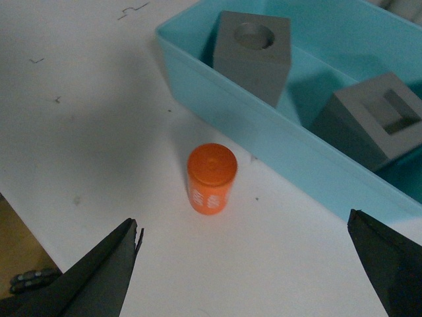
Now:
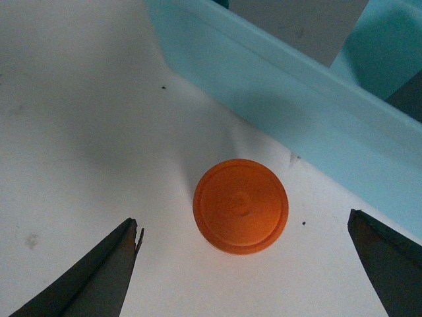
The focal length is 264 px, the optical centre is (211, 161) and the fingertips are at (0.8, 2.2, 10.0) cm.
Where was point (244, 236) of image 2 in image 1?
[213, 179]
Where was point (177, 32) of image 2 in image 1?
[181, 77]
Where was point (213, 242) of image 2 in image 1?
[196, 181]
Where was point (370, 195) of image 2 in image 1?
[299, 181]
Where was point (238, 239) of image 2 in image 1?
[209, 180]
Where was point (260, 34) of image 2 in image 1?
[230, 82]
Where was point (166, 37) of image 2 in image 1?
[174, 79]
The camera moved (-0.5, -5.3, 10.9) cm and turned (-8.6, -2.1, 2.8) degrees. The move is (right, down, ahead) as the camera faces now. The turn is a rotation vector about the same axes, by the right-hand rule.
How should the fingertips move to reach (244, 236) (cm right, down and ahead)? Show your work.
Same point in image 1: (213, 179)
Lens distortion: small
With the camera's turn undone = (213, 179) rotated by (8.6, 2.1, -2.8) degrees = (223, 139)
Parallax in y = 139 - 236 = -97 px
Pixels from centre = 139 - 161 = -22 px
Depth = (focal length · move down - pixels from centre · move ahead) / parallax = (264 · (-5.3) - (-22) · 10.9) / (-97) = (-1399.2 - (-239.8)) / (-97) = -1159.4 / (-97) = 12.0 cm
Right of the camera = (x - centre x) · depth / focal length = (244 - 211) · 12.0 / 264 = 1.5 cm
Down from the camera = (y - centre y) · depth / focal length = (236 - 161) · 12.0 / 264 = 3.4 cm
Offset = (right, down, depth) - fingertips = (1.5, 3.4, 12.0) - (0.8, 2.2, 10.0) = (0.7, 1.2, 2.0) cm
If I closed now, would that point be between the fingertips? no
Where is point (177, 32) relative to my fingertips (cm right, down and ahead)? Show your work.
Same point in image 1: (181, 77)
Lens distortion: small
With the camera's turn undone = (181, 77) rotated by (8.6, 2.1, -2.8) degrees = (184, 33)
Parallax in x = 184 - 177 = 7 px, too small to triangulate
Depth ≈ 18.6 cm
Right of the camera = (x - centre x) · depth / focal length = (177 - 211) · 18.6 / 264 = -2.4 cm
Down from the camera = (y - centre y) · depth / focal length = (32 - 161) · 18.6 / 264 = -9.1 cm
Offset = (right, down, depth) - fingertips = (-2.4, -9.1, 18.6) - (0.8, 2.2, 10.0) = (-3.2, -11.3, 8.6) cm
If I closed now, would that point be between the fingertips? no
